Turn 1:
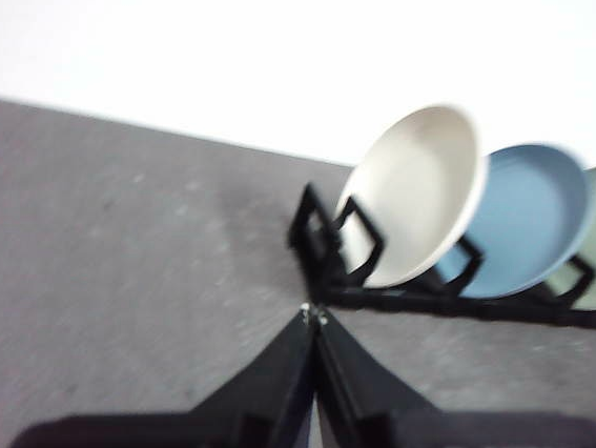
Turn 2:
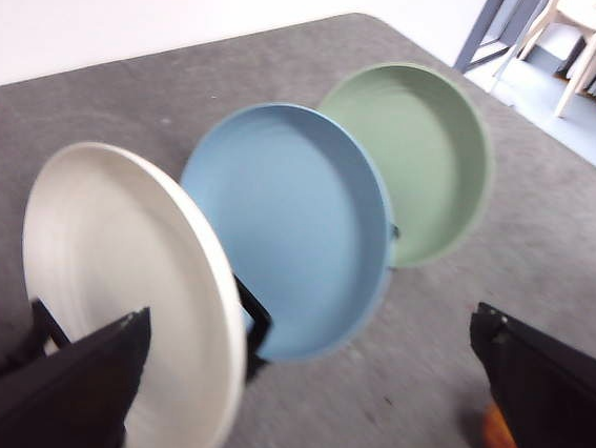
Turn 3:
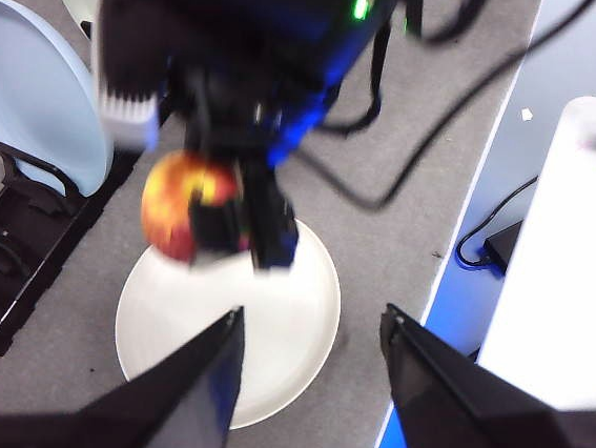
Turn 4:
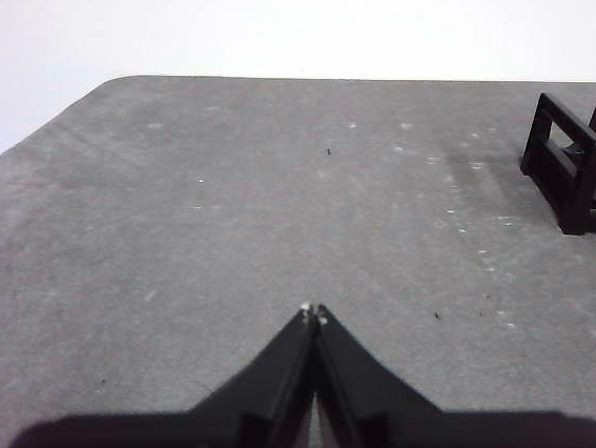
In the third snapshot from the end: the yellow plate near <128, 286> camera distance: 331 mm
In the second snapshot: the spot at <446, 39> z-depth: 1326 mm
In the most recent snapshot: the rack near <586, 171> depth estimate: 363 mm
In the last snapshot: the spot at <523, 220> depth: 400 mm
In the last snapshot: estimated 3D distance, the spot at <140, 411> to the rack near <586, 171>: 351 mm
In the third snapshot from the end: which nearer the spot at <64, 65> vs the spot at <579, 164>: the spot at <64, 65>
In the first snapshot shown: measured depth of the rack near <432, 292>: 507 mm
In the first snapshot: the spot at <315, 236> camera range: 526 mm
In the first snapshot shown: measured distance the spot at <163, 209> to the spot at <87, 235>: 106 mm
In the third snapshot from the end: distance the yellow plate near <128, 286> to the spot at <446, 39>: 1258 mm
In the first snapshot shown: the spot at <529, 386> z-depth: 436 mm
